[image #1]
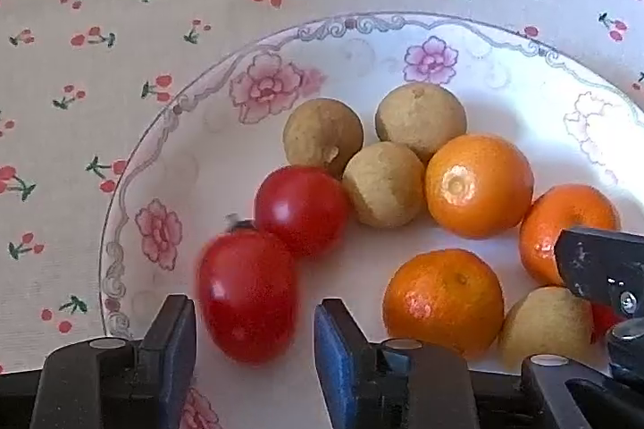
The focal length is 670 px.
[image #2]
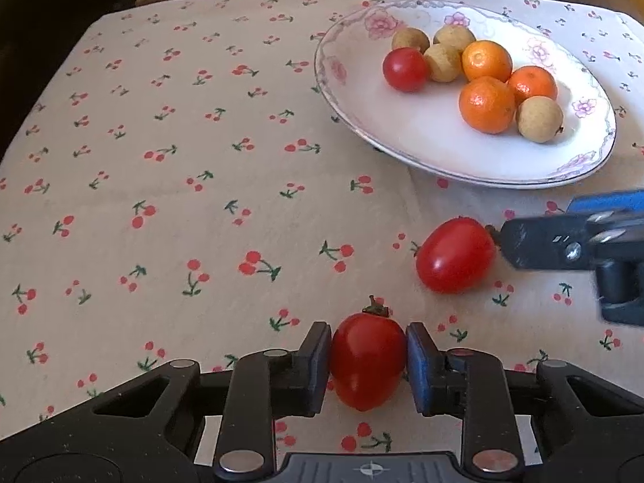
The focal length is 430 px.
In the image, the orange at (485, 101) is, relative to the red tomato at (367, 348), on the right.
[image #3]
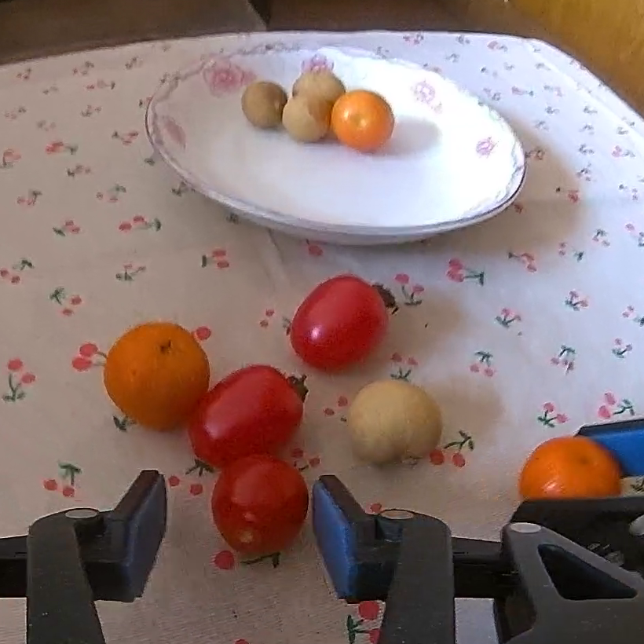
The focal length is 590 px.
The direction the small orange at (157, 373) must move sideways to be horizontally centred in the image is right.
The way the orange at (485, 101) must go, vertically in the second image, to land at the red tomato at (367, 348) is down.
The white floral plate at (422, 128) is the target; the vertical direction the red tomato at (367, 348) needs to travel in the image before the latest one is up.
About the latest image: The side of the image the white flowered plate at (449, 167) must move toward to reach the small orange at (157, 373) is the left.
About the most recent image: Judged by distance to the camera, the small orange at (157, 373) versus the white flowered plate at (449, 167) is closer.
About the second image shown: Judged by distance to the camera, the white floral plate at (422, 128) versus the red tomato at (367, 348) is farther.
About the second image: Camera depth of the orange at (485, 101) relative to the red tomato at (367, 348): farther.
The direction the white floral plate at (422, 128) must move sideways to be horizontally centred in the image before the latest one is left.
